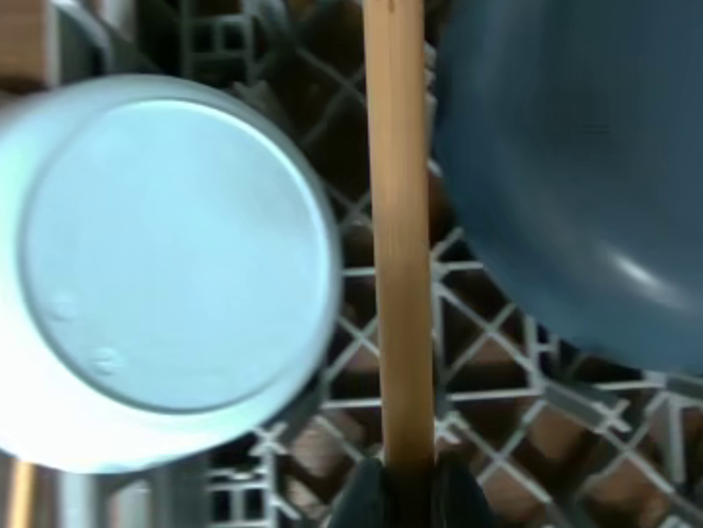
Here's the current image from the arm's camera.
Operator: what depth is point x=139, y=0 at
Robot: Approx. 24.9 cm
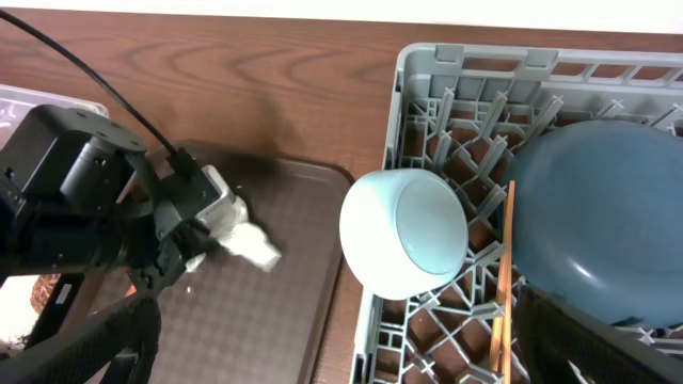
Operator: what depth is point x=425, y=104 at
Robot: Approx. 45.0 cm
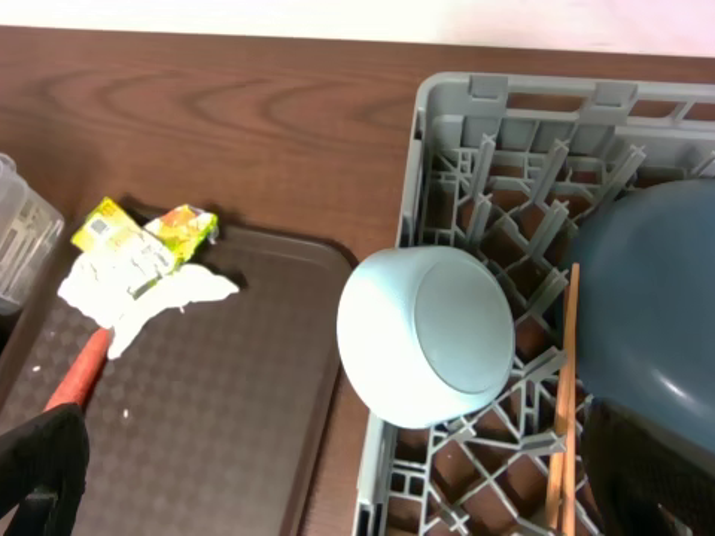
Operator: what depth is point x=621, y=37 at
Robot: Approx. 49.5 cm
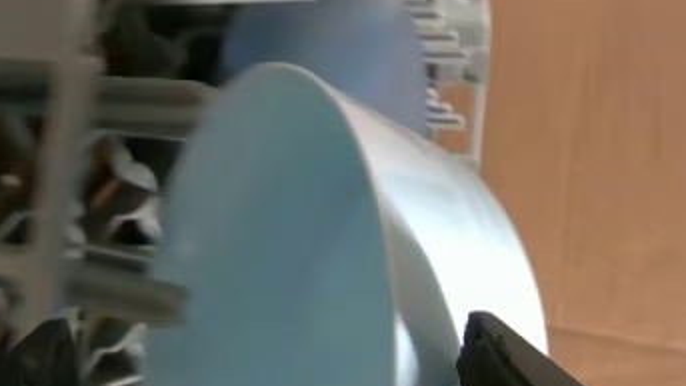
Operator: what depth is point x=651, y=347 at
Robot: Approx. 64.1 cm
